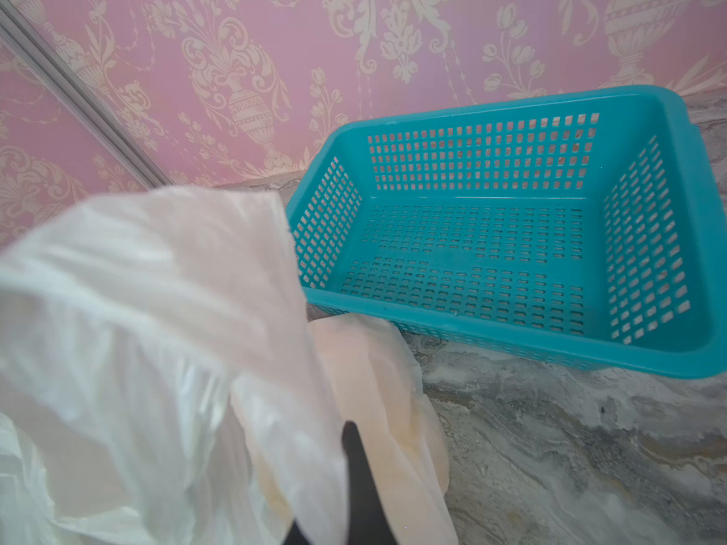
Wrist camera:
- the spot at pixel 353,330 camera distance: 25.7 centimeters
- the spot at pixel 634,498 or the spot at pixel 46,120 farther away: the spot at pixel 46,120
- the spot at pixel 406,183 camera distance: 45.9 centimeters
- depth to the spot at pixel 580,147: 35.2 centimeters
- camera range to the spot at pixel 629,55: 42.5 centimeters
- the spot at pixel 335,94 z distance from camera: 50.9 centimeters
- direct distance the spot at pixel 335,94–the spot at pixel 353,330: 41.4 centimeters
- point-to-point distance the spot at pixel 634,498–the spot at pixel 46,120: 93.0 centimeters
